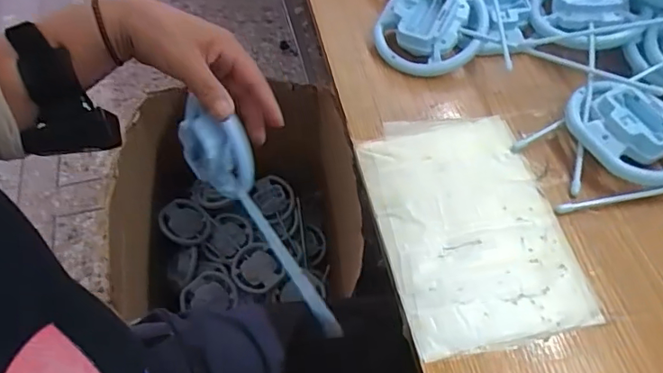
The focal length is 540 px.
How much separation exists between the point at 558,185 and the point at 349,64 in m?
0.23

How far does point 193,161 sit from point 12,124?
0.16m

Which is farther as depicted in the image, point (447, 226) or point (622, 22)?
point (622, 22)

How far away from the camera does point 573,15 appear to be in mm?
517

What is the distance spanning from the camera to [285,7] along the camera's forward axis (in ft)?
6.82

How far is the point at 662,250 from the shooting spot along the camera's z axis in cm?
41.2

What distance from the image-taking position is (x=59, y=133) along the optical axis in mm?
448

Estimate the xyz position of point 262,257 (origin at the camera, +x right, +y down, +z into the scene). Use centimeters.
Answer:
(-14.3, 14.7, 112.3)

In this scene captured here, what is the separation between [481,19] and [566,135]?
0.469ft

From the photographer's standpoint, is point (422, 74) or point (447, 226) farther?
point (422, 74)

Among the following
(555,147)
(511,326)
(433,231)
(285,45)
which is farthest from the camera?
(285,45)

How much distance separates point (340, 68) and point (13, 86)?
28.9cm

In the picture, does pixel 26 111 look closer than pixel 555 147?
Yes

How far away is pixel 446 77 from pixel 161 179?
0.70 meters

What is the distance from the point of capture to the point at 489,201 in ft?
1.40

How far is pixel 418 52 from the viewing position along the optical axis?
0.52m

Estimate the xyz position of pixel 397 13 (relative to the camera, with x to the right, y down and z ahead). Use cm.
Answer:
(6.6, -17.2, 53.6)

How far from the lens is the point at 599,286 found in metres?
0.39

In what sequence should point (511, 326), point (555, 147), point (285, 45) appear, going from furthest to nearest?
point (285, 45) > point (555, 147) > point (511, 326)

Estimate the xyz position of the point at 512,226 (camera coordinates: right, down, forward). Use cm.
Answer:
(13.8, 3.1, 41.3)

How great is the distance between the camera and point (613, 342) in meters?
0.37

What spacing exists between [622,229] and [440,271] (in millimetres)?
153

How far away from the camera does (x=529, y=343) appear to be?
36.4 cm
